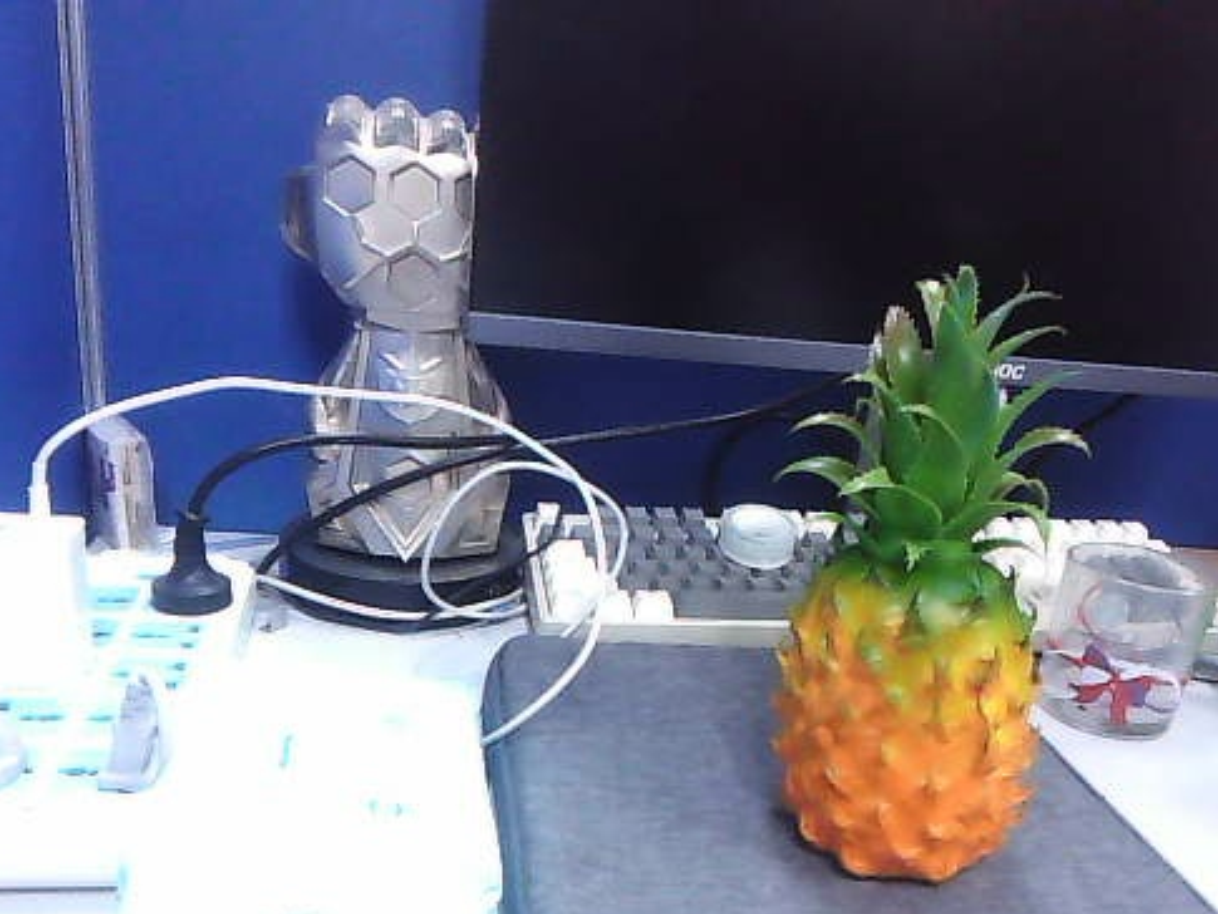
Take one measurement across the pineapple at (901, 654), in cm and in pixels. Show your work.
True span ≈ 22.7 cm
Edges: (865, 873), (966, 266)
Span in the image = sqrt((966 - 865)^2 + (873 - 266)^2) = 615 px
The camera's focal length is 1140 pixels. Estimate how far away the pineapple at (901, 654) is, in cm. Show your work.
Depth = focal length * true span / span in the image = 1140 * 22.7 / 615 = 42.1 cm
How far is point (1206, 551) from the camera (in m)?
0.87
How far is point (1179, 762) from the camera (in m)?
0.61
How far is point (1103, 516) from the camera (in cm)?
85.4
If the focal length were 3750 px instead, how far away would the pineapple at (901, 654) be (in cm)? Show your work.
Depth = focal length * true span / span in the image = 3750 * 22.7 / 615 = 138.4 cm
